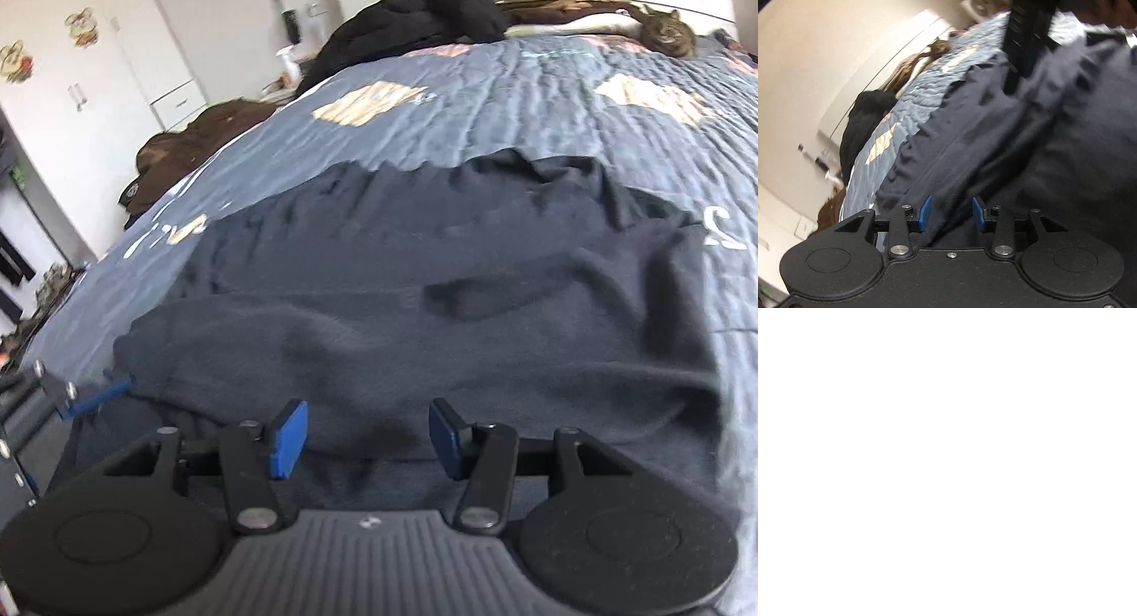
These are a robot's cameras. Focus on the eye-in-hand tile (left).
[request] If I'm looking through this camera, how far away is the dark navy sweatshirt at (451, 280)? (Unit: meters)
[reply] Roughly 0.251 m.
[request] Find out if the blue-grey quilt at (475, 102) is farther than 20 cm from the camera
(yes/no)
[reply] yes
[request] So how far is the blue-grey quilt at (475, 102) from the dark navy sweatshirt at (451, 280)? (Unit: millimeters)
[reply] Around 413 mm.
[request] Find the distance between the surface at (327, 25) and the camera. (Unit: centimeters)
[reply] Maybe 141.4 cm.
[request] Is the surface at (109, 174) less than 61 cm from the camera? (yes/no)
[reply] no
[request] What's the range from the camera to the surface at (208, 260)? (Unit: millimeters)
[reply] It's roughly 353 mm from the lens.
